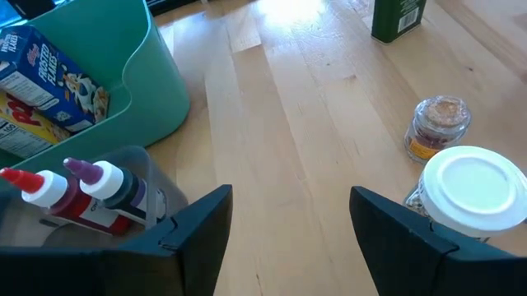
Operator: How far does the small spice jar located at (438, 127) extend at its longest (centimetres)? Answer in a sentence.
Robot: It's about 6.1 centimetres long.
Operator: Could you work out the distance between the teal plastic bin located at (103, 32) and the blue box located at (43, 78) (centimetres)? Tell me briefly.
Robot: About 10.7 centimetres, straight-line.
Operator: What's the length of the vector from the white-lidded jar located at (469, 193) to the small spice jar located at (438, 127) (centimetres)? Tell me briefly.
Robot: Somewhere around 9.6 centimetres.
